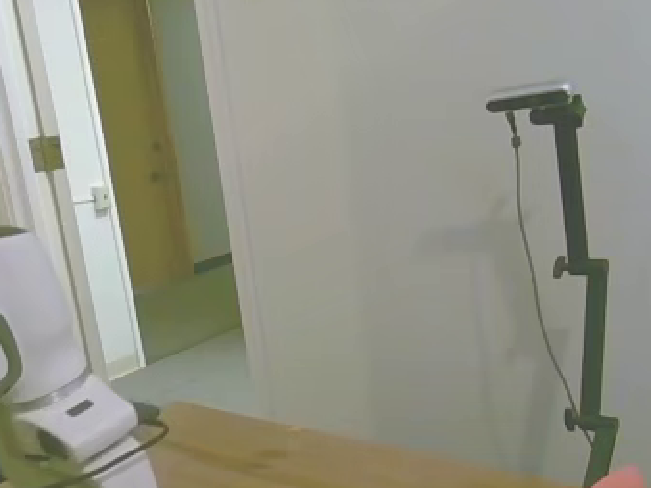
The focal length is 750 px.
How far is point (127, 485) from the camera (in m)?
0.568
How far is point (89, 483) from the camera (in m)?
0.592
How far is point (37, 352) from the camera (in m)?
0.563
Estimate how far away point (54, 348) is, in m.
0.573
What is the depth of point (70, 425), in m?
0.562
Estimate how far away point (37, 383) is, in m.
0.569
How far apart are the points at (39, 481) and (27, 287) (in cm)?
19.5
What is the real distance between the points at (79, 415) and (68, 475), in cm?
7.2
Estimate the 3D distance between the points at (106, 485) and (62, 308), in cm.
13.9
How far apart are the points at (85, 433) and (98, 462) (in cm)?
2.5
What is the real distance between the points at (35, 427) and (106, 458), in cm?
5.9
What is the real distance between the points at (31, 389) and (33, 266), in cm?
9.4
